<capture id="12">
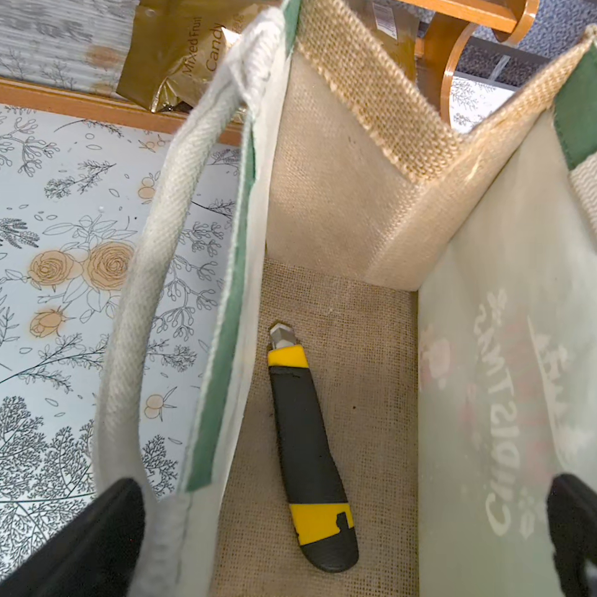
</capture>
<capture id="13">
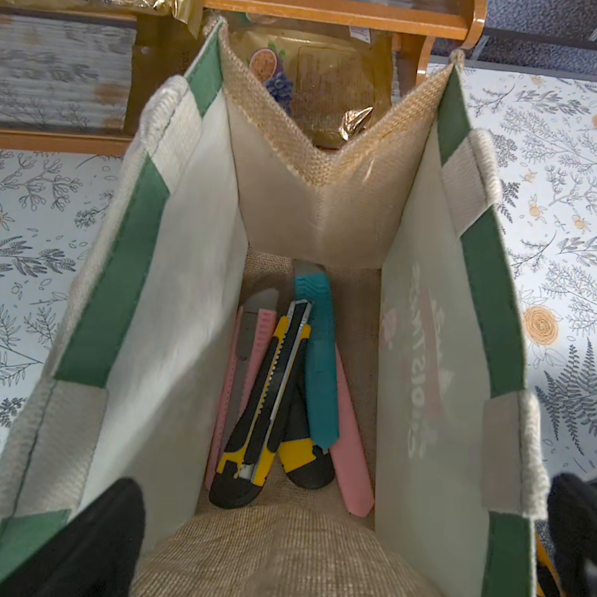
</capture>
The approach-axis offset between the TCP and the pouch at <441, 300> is 14 centimetres.
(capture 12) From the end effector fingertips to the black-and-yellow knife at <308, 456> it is 20 centimetres.
